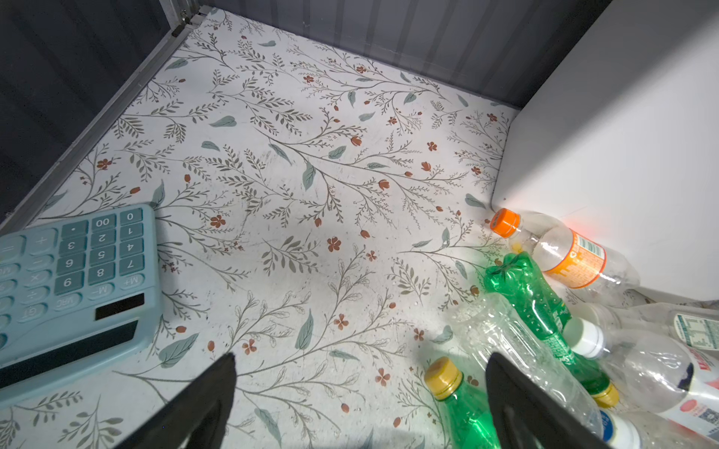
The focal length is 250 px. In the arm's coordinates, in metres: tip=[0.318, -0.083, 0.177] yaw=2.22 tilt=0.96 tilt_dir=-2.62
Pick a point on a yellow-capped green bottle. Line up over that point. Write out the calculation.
Yellow-capped green bottle: pixel (463, 399)
Where the gripper would land: (325, 368)
Offset right in the picture ≈ 0.113 m
Offset up in the picture ≈ -0.023 m
Picture right, in the arm's axes = (cos(yaw), sin(yaw)) = (cos(2.22), sin(2.22)) = (-0.605, 0.797)
Picture up, in the arm's axes = (-sin(yaw), cos(yaw)) = (-0.797, -0.605)
Move = offset right × picture right + offset up × picture up = 0.113 × (-0.605, 0.797) + (-0.023) × (-0.797, -0.605) = (-0.050, 0.104) m
New position = tip + move = (0.318, -0.083) + (-0.050, 0.104) = (0.268, 0.021) m
Length of the move = √((-0.050)² + 0.104²) = 0.115 m
Lined up to begin with (within 0.02 m)? 0.115 ≥ 0.02, so no
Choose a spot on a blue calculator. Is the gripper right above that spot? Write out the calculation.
Blue calculator: pixel (81, 293)
Where the gripper would land: (325, 368)
Offset right in the picture ≈ -0.203 m
Offset up in the picture ≈ 0.052 m
Picture right, in the arm's axes = (cos(yaw), sin(yaw)) = (cos(2.22), sin(2.22)) = (-0.605, 0.797)
Picture up, in the arm's axes = (-sin(yaw), cos(yaw)) = (-0.797, -0.605)
Move = offset right × picture right + offset up × picture up = -0.203 × (-0.605, 0.797) + 0.052 × (-0.797, -0.605) = (0.081, -0.193) m
New position = tip + move = (0.318, -0.083) + (0.081, -0.193) = (0.399, -0.276) m
Length of the move = √(0.081² + (-0.193)²) = 0.209 m
Lined up (within 0.02 m)? 0.209 ≥ 0.02, so no
